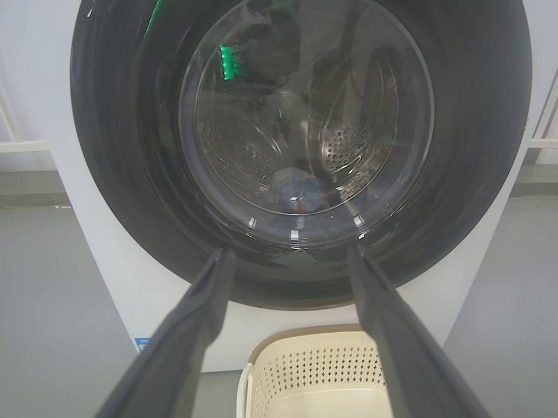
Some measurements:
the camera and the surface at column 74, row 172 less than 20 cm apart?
no
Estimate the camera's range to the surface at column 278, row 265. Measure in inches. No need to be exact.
15 in
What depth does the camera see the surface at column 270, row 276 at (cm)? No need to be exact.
39 cm
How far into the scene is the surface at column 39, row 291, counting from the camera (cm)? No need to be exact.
74 cm
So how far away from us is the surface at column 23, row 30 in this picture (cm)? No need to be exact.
26 cm
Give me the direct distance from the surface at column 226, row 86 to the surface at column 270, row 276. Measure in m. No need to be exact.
0.24 m
